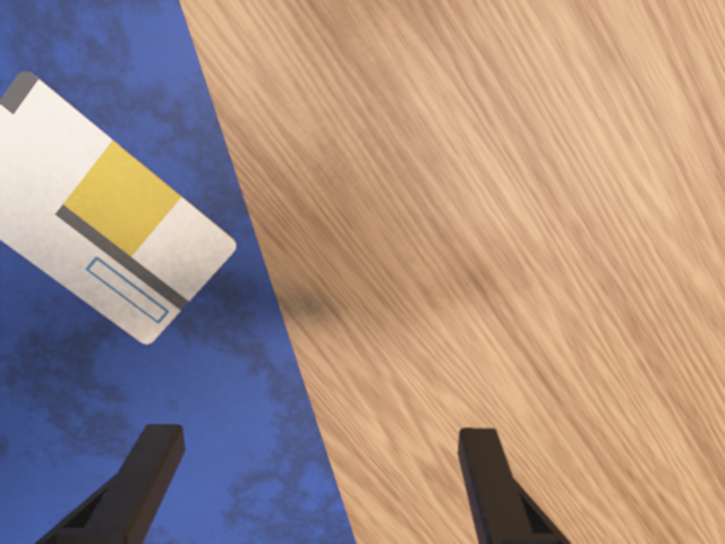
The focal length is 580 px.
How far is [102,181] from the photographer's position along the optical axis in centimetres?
19.5

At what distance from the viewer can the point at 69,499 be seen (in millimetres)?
242

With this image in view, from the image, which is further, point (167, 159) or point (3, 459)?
point (3, 459)

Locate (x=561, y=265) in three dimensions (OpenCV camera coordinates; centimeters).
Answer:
(7.2, -0.2, 21.1)

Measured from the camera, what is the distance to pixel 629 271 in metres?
0.212

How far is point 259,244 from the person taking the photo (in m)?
0.205

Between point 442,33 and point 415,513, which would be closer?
point 442,33

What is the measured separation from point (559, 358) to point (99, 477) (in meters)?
0.190

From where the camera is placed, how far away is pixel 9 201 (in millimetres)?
197

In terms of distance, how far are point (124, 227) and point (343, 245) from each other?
0.076 metres

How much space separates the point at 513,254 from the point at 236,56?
0.115 metres

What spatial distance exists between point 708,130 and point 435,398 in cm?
13.4

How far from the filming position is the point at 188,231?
0.662 ft

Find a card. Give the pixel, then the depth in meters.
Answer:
(99, 214), 0.199 meters

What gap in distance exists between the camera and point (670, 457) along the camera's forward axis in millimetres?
241

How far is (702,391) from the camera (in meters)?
0.230

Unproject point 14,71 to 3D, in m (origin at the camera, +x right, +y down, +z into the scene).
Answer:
(-0.109, -0.063, 0.183)
